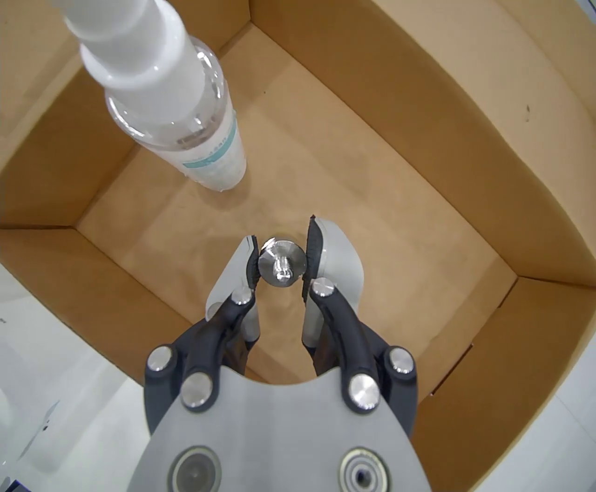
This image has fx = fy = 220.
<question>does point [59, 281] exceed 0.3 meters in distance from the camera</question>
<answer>Nope</answer>
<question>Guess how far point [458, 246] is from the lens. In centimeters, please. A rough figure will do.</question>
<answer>Looks like 18 centimeters.</answer>
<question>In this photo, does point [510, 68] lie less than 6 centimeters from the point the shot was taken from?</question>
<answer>Nope</answer>
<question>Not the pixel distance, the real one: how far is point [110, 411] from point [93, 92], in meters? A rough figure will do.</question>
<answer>Looks like 0.23 meters.</answer>
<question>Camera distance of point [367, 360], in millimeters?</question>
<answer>64 millimeters.</answer>
